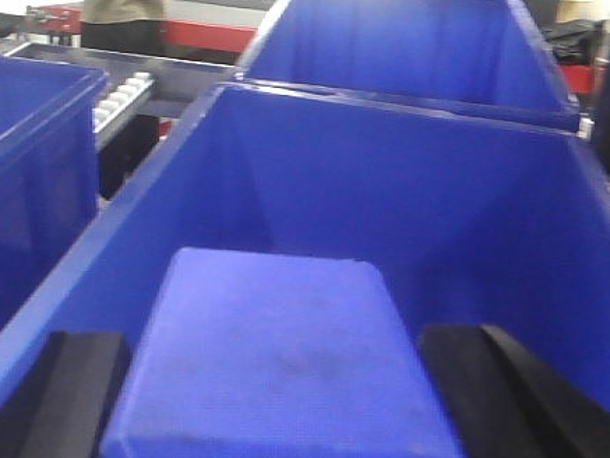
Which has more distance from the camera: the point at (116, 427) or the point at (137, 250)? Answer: The point at (137, 250).
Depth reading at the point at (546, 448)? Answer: 3.3in.
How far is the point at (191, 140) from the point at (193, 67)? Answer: 25.9in.
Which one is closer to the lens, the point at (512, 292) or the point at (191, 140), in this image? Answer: The point at (191, 140).
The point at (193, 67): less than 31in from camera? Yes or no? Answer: No.
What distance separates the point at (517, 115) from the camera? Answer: 26.8in.
